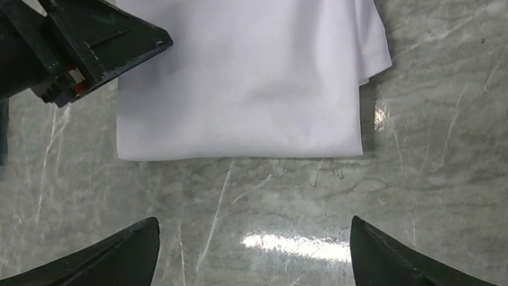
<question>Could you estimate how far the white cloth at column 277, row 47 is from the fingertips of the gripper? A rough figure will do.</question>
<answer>Roughly 6 in</answer>
